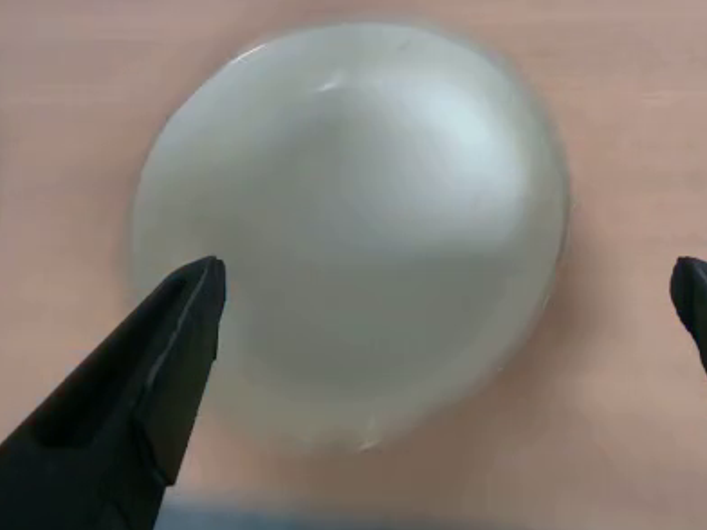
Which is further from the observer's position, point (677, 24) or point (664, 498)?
point (677, 24)

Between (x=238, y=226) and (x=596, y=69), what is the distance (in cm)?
15.6

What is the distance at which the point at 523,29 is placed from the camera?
25.2cm

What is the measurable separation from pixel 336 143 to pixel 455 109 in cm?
4.9

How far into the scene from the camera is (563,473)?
0.567 feet

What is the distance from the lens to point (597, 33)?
0.792 feet

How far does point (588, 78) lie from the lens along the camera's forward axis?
9.15 inches

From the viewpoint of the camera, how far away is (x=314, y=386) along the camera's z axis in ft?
0.670

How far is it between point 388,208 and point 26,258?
15.8 cm

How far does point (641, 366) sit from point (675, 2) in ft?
0.526

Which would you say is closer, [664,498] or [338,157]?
[664,498]

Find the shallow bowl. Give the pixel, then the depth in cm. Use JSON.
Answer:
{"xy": [348, 226], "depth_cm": 22.8}

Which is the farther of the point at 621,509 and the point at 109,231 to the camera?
the point at 109,231

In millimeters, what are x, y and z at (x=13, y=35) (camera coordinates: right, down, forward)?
(-180, -123, 339)

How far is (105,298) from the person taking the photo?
0.245 metres

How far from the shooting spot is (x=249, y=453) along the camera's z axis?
201 mm

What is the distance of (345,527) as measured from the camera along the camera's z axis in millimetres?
183

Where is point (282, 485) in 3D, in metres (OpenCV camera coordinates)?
(-0.022, 0.072, 0.193)
